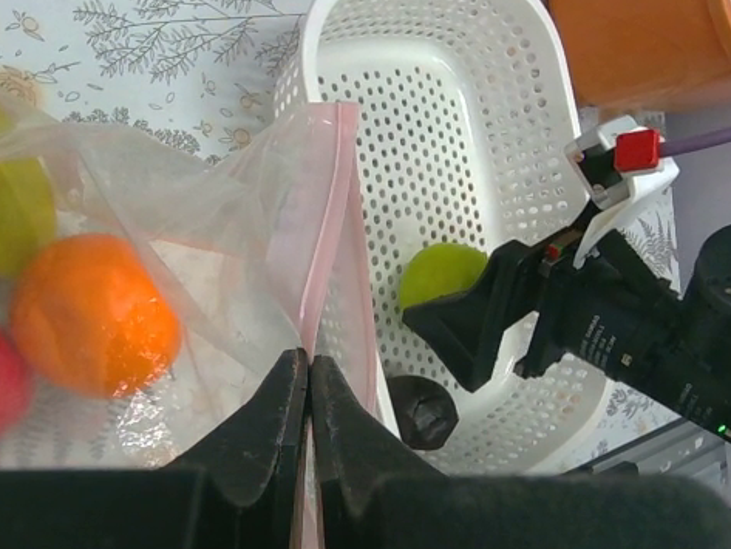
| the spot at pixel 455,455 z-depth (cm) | 46.4 |
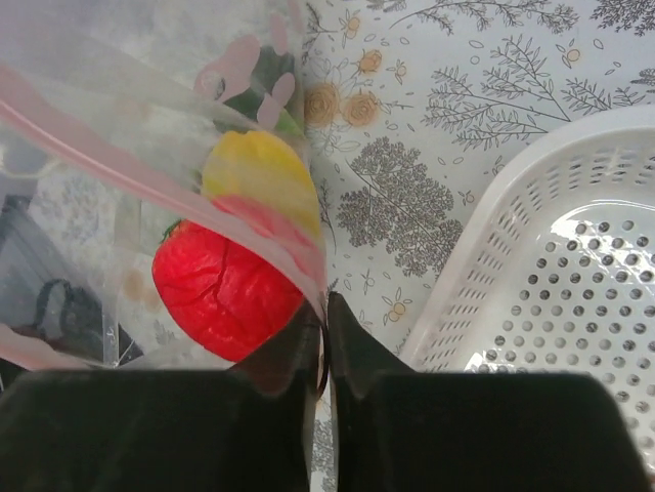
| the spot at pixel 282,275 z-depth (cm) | 15.5 |
